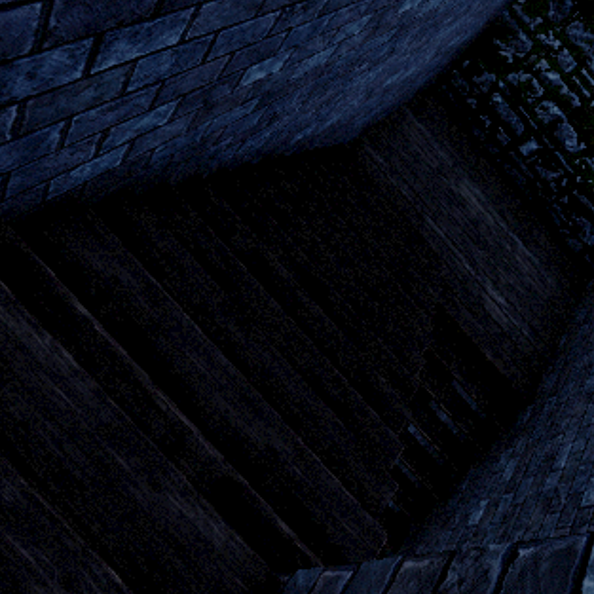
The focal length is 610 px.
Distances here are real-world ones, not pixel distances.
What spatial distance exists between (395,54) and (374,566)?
4289 mm

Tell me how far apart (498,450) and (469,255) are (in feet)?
8.39

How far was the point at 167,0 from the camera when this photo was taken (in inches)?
68.5

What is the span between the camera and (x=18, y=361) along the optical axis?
1.84 metres

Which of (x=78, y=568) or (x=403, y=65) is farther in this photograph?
(x=403, y=65)

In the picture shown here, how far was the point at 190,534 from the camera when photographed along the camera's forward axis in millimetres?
1875

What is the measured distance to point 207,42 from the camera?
2164 mm

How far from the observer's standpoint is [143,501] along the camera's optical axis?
1.85 meters

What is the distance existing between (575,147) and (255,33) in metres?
7.28

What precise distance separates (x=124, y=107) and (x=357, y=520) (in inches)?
73.7

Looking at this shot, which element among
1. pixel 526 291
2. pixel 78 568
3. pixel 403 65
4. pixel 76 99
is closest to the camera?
pixel 78 568

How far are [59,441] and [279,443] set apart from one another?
3.27 feet

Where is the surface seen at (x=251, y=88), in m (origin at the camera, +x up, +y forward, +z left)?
(1.03, 2.96, 0.20)

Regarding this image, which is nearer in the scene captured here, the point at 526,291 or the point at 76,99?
the point at 76,99

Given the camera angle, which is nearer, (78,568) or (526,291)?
(78,568)

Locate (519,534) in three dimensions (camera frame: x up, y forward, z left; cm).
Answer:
(-219, 557, -210)

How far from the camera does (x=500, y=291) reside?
8.00 m

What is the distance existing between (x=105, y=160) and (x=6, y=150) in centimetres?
61

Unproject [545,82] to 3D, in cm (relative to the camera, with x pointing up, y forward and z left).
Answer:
(304, 796, -353)

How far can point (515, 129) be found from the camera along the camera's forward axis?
8634 mm

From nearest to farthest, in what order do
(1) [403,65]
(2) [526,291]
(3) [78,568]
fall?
(3) [78,568]
(1) [403,65]
(2) [526,291]

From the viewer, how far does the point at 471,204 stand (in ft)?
27.7

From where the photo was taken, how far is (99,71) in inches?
72.1
